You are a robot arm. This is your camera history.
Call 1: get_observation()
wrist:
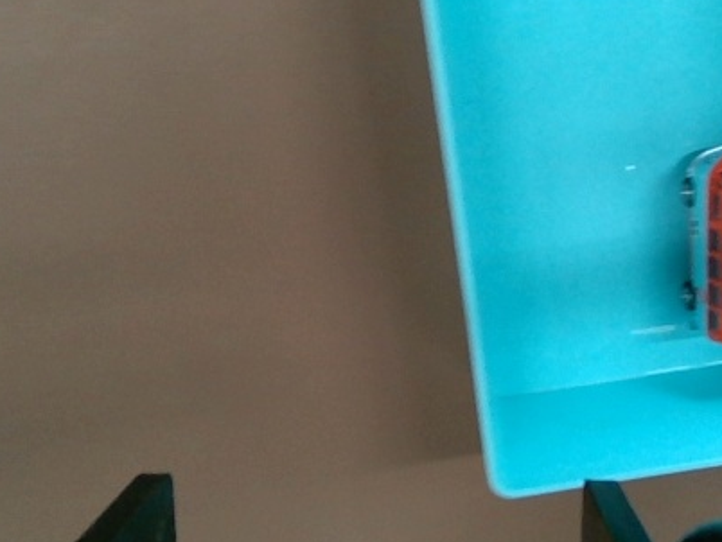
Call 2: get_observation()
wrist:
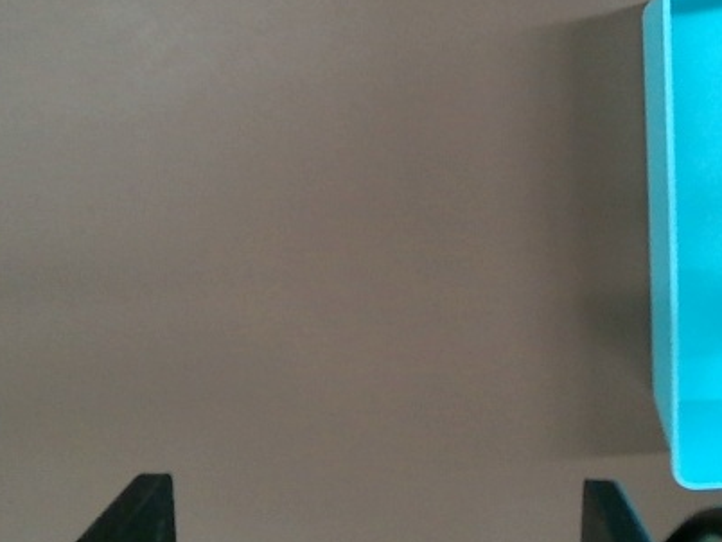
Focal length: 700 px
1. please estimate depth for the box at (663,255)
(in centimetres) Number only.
40.6
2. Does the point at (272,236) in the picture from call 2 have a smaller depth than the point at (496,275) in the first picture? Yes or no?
no
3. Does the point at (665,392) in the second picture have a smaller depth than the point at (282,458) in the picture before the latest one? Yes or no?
yes
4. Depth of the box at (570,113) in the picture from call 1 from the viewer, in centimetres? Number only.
42.5
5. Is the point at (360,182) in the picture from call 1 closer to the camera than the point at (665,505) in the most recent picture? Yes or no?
yes
